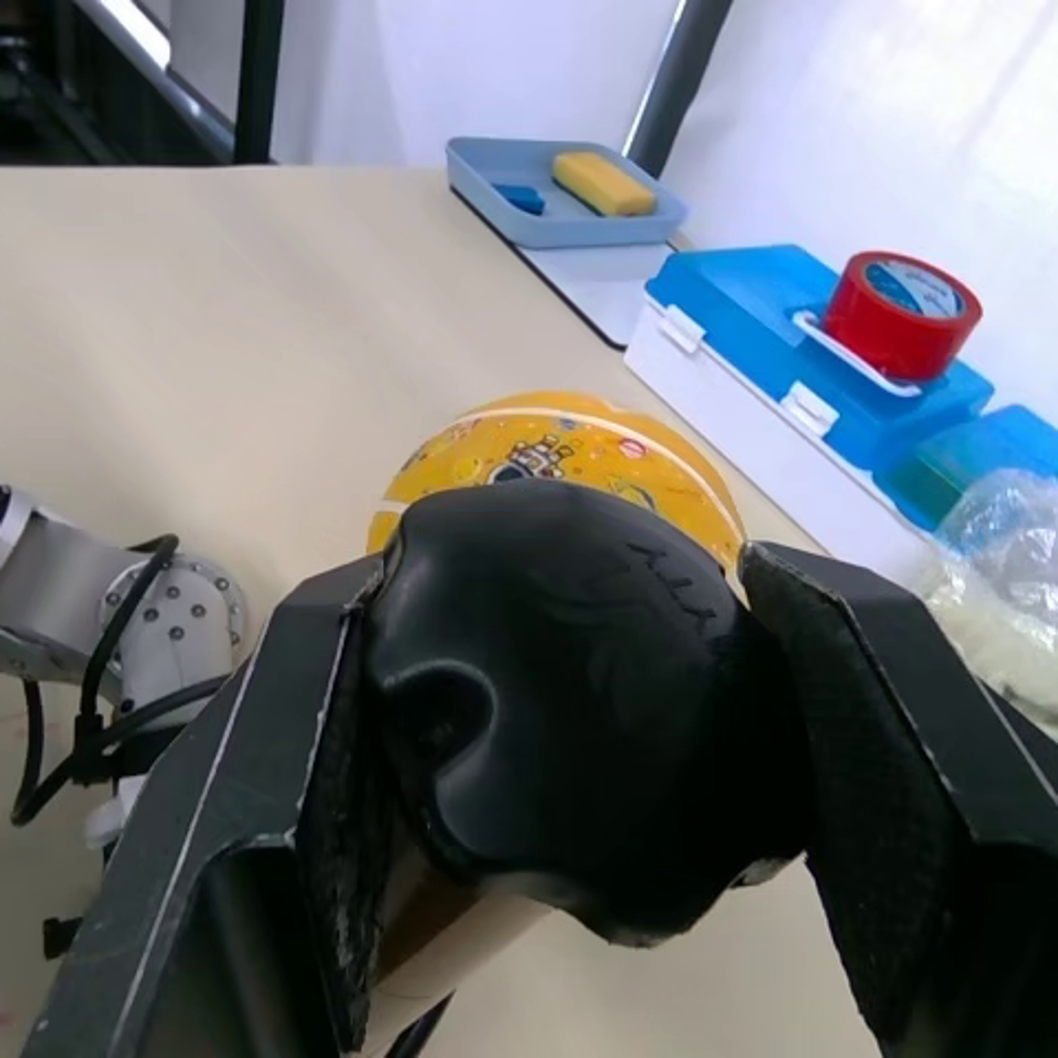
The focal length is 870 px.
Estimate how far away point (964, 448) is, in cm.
53.8
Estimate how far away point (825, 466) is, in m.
0.550
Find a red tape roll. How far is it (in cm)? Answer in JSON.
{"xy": [902, 314], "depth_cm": 56.6}
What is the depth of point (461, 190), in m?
0.815
